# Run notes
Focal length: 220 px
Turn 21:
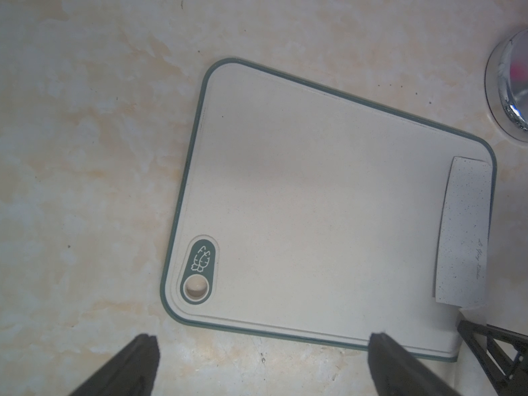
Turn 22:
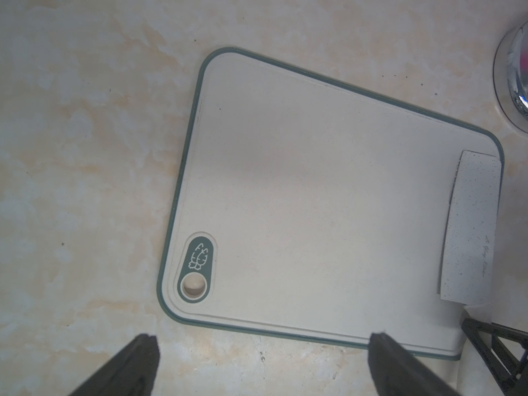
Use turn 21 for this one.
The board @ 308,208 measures 284 mm across.
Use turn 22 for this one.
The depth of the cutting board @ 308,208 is 259 mm.
